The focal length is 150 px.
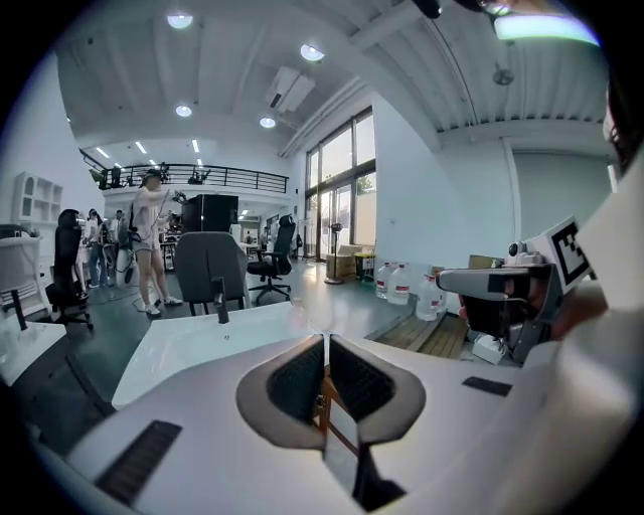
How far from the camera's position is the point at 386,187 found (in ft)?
8.775

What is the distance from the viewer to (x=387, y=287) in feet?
6.506

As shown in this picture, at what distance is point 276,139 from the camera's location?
5.312 m

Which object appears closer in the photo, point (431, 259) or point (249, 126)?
point (431, 259)

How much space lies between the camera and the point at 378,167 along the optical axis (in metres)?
2.754

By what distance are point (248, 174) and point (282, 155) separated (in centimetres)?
174.0

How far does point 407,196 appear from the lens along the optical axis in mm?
2379

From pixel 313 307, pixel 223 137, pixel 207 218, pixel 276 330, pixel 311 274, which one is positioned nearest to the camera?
pixel 276 330

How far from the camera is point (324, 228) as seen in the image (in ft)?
15.850

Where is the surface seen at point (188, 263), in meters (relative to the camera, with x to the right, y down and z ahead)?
(-0.741, 0.014, 0.675)

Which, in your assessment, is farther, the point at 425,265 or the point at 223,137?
the point at 223,137

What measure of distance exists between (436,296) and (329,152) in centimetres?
511.8

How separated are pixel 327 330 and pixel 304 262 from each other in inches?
152.31

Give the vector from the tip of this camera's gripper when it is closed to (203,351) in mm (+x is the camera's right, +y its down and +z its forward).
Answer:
(-380, 229, 248)

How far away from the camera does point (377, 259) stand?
2.943 metres

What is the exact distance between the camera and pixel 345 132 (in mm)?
3812

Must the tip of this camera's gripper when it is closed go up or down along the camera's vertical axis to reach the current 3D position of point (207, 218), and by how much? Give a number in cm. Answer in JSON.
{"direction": "up", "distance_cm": 45.3}

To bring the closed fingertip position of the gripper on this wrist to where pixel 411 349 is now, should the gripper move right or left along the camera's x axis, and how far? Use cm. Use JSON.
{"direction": "right", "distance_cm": 76.0}

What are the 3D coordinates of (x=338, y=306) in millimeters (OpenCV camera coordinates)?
(183, 570, 1842)

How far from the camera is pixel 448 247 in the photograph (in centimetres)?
191.8

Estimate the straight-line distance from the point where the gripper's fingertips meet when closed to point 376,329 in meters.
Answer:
1.441

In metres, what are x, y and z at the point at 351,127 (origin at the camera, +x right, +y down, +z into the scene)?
(0.800, -3.844, 3.526)

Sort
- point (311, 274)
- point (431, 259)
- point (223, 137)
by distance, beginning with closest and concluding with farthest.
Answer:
point (431, 259), point (311, 274), point (223, 137)

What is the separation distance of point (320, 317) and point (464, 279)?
1544mm

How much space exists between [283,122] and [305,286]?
5655mm

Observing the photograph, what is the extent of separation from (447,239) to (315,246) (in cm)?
392.8

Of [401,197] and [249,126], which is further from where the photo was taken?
[249,126]
